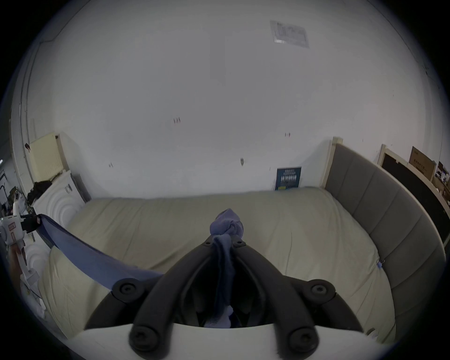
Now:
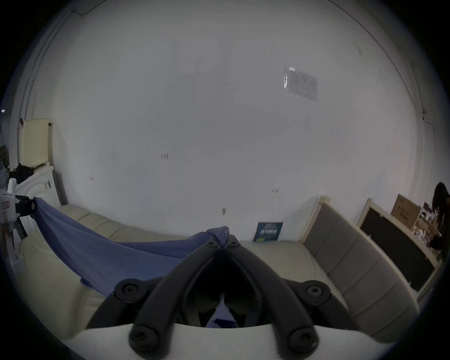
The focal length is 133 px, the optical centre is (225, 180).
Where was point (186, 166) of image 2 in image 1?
[198, 124]
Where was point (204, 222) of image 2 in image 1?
[225, 176]
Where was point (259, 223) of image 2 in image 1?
[278, 170]
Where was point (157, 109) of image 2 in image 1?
[160, 81]
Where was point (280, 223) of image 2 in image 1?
[299, 168]
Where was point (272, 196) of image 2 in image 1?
[285, 140]
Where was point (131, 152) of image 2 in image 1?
[144, 126]
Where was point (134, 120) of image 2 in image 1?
[141, 97]
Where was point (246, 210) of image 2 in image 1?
[263, 158]
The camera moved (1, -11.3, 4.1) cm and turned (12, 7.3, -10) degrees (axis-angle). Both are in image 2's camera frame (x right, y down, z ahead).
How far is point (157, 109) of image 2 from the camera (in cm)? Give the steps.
Match in image 1: (160, 81)
Lens distortion: too large to triangulate
Depth by eye ≈ 55.3 cm
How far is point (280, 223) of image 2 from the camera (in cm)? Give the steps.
Match in image 1: (299, 168)
Lens distortion: too large to triangulate
Depth by eye ≈ 79.6 cm
